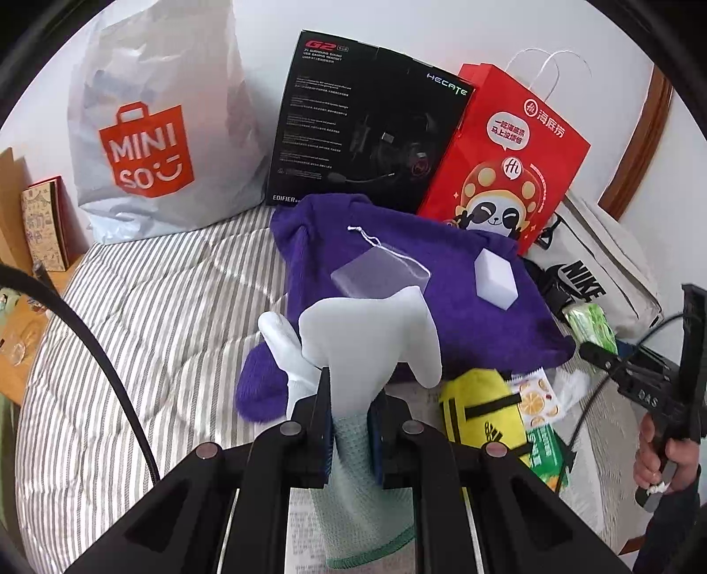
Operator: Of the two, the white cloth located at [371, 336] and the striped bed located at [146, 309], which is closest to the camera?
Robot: the white cloth
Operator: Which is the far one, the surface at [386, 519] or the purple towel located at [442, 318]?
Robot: the purple towel located at [442, 318]
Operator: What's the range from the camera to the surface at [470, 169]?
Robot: about 11.9 inches
